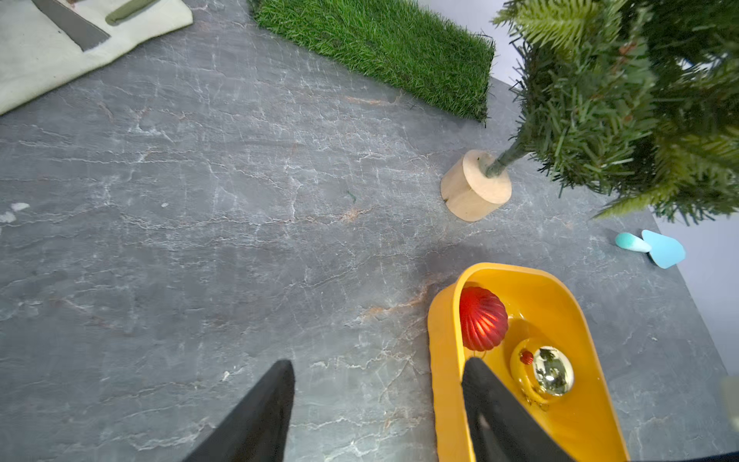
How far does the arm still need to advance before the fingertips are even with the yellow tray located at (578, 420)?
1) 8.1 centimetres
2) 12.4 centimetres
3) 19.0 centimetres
1
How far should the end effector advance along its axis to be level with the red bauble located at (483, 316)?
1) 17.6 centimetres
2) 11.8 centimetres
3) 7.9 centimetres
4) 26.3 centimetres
2
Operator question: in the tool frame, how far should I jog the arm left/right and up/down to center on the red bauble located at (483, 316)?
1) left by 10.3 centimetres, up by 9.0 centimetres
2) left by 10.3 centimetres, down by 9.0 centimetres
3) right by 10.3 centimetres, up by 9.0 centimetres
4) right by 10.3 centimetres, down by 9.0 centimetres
4
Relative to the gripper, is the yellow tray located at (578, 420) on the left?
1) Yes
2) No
2
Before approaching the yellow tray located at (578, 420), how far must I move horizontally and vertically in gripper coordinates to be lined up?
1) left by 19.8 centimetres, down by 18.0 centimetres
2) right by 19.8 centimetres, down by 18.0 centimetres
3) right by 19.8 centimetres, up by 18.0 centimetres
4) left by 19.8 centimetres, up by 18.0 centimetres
2
